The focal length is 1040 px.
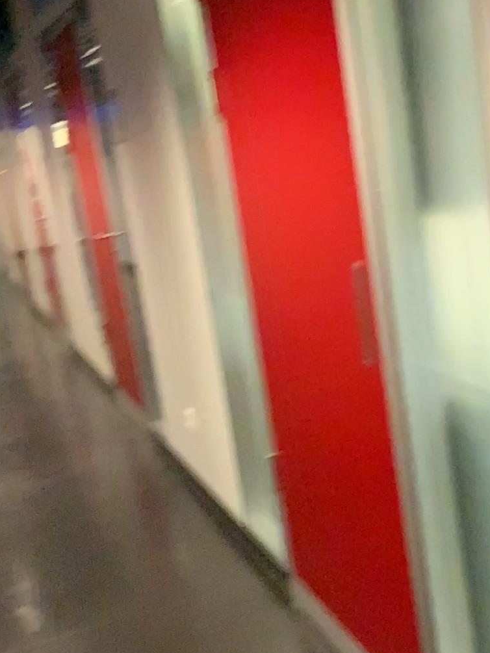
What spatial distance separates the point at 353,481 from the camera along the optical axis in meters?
2.54

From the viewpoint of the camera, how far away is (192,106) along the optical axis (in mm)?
3525

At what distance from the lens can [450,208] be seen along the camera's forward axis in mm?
1969

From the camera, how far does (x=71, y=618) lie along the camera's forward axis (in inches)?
131

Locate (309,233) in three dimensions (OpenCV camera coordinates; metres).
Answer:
(0.16, -0.23, 2.52)

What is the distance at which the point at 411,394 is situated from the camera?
210 cm

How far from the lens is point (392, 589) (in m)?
2.45

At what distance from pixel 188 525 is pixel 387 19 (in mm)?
2506

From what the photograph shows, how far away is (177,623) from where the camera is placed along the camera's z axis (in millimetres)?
3170

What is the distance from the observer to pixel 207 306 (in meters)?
3.84

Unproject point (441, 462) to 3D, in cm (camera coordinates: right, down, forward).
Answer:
(40, 28, 211)

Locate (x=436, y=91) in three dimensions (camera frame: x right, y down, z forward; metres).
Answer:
(0.36, -0.44, 1.95)

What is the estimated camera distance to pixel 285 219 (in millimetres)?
2687
